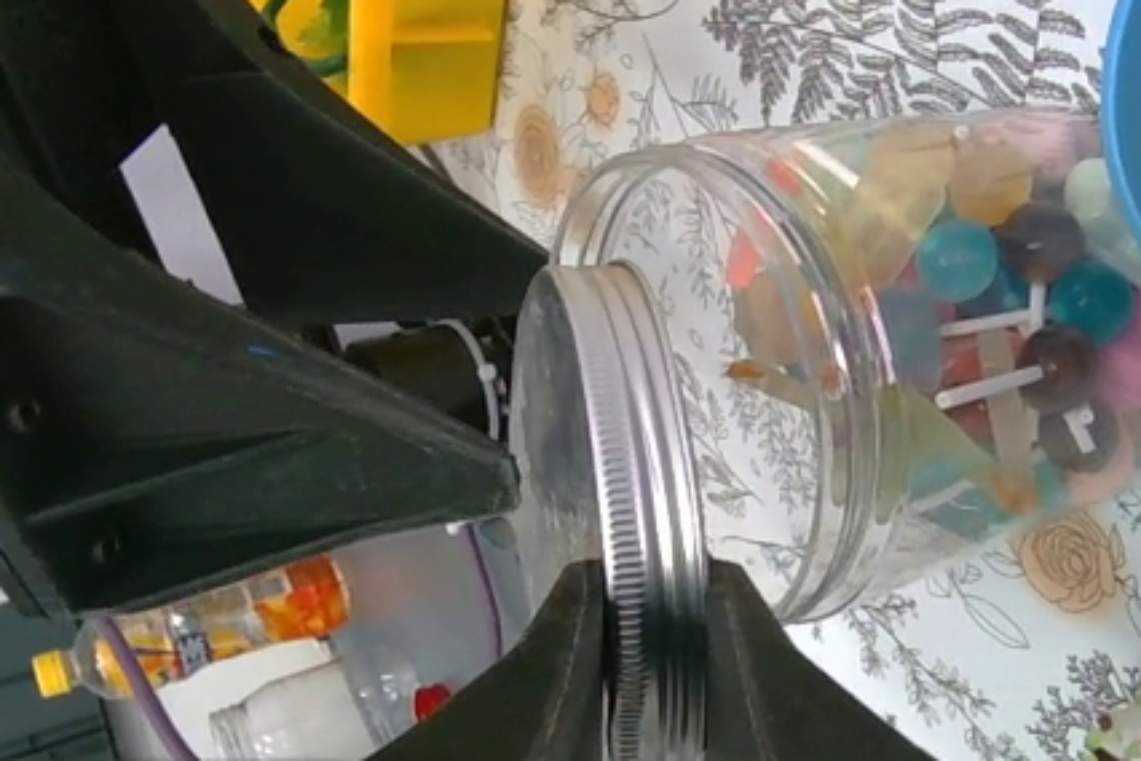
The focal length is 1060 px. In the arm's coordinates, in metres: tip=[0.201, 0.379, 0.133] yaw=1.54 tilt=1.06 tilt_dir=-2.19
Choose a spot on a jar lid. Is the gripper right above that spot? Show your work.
Jar lid: at (598, 411)
Spot straight below the gripper: (823, 532)
Gap right in the picture ≈ 0.002 m
Gap up in the picture ≈ 0.029 m
Picture right, in the arm's axes = (cos(yaw), sin(yaw)) = (cos(1.54), sin(1.54)) = (0.031, 1.000)
Picture up, in the arm's axes = (-sin(yaw), cos(yaw)) = (-1.000, 0.031)
Move = gap right × picture right + gap up × picture up = 0.002 × (0.031, 1.000) + 0.029 × (-1.000, 0.031) = (-0.029, 0.003) m
Goal = tip + move = (0.201, 0.379) + (-0.029, 0.003) = (0.172, 0.382) m
Length of the move = √((-0.029)² + 0.003²) = 0.029 m
Lined up (within 0.02 m)? 0.029 ≥ 0.02, so no
